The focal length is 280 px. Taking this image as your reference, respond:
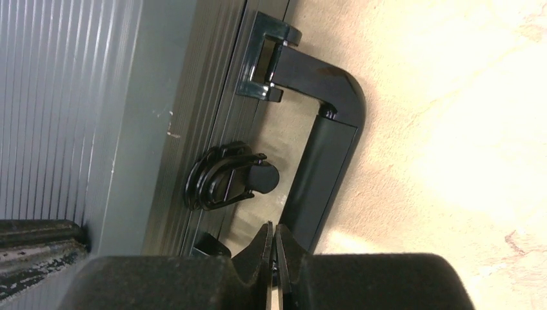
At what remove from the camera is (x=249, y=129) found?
160mm

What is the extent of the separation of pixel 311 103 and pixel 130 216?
11.3 centimetres

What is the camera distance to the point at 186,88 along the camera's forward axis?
0.321 feet

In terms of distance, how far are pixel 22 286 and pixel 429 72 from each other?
0.194 m

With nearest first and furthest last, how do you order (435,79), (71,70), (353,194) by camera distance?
(71,70) < (435,79) < (353,194)

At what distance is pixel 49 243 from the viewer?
94 millimetres

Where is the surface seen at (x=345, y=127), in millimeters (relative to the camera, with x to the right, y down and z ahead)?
(35, -16, 146)

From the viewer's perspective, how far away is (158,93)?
3.65 inches

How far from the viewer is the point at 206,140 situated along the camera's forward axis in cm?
12.3

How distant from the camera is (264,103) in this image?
170mm

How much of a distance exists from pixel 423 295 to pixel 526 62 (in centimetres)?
15.4

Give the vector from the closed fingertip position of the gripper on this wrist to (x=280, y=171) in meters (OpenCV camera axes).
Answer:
(0.004, -0.028, 0.036)

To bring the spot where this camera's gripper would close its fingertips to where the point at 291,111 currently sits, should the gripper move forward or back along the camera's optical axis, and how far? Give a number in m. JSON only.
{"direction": "forward", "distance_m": 0.028}

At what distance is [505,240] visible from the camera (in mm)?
143

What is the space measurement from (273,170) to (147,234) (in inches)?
2.88

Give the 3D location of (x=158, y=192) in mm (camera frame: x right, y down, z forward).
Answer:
(-46, 13, 106)

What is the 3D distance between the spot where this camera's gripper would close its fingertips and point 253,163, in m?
0.035

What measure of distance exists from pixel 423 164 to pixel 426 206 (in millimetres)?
24

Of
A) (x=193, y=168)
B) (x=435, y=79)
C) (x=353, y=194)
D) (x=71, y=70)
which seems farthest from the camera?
(x=353, y=194)

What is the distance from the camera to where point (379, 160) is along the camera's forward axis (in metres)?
0.160

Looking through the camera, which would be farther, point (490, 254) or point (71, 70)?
point (490, 254)

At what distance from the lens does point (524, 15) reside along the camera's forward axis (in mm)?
129

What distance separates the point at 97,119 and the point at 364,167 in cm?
13.3

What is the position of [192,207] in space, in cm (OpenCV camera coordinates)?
(-4.0, 2.3, 13.1)

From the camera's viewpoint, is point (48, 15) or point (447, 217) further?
point (447, 217)

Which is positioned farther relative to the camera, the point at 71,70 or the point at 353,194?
the point at 353,194

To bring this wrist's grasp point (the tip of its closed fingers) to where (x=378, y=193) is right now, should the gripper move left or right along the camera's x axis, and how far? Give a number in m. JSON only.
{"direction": "right", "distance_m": 0.060}
